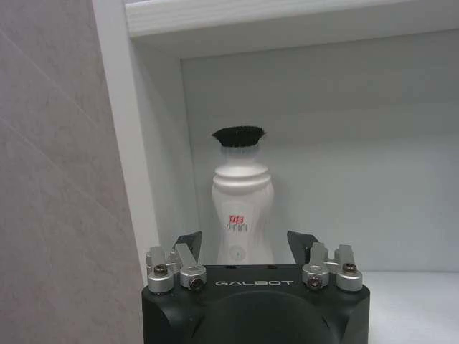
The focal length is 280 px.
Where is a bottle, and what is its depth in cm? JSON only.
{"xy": [242, 193], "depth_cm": 18.8}
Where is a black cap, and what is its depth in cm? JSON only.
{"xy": [233, 136], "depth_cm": 18.6}
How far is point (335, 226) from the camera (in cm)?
25.9
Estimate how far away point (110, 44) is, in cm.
15.3
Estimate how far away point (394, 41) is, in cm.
21.2
